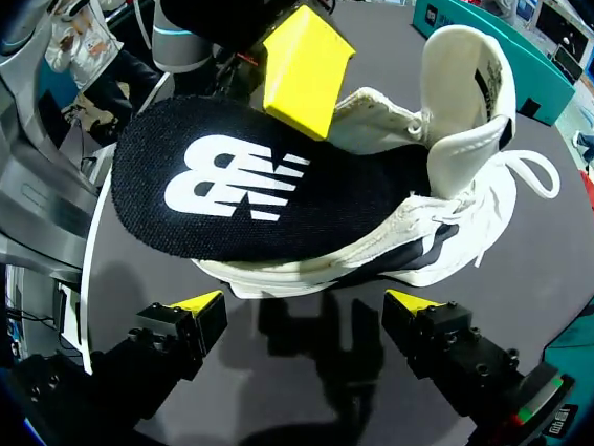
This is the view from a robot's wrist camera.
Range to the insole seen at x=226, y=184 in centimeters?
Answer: 5.7
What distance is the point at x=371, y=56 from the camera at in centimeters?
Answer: 29.5
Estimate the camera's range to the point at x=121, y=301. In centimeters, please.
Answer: 19.2
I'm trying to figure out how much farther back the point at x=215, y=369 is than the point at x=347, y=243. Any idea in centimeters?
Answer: 7.3
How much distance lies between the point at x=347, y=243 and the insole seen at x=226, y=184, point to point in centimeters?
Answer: 5.3
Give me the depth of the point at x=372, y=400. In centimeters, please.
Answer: 13.6
